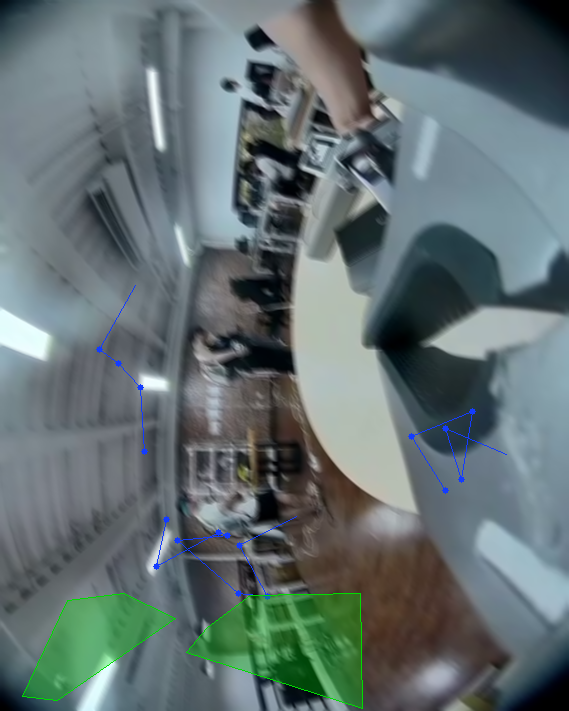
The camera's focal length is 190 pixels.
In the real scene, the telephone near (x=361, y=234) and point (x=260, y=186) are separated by 3.48m, point to point.
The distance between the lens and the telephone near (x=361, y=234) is 0.25m.
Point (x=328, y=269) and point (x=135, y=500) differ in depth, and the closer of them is point (x=328, y=269).
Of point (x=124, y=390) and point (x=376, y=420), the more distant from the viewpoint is point (x=124, y=390).
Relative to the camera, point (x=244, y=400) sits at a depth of 4.28m.
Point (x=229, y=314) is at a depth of 4.56m.
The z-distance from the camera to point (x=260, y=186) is 2.50m.
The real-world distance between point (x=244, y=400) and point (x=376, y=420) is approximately 4.21m.
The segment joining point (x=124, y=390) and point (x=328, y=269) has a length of 3.52m.
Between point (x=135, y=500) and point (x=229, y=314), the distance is 4.50m.
